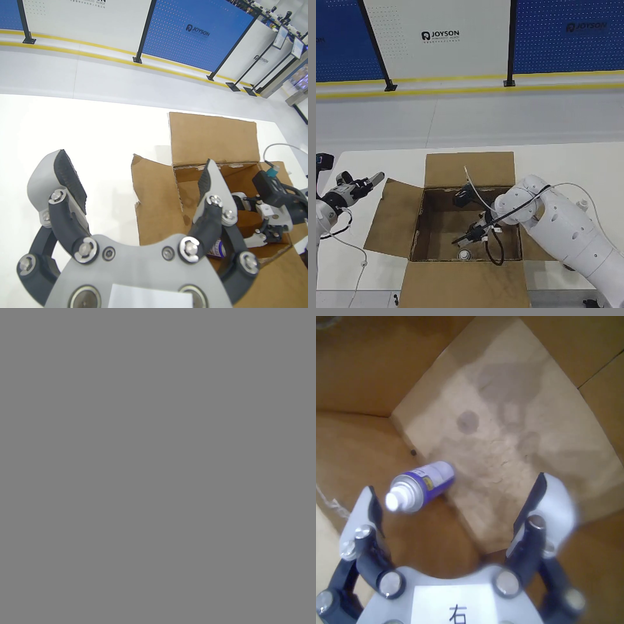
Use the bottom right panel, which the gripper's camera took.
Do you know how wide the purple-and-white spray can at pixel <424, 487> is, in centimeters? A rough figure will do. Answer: Roughly 4 cm.
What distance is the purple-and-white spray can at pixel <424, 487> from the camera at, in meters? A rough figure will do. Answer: Maybe 0.17 m.
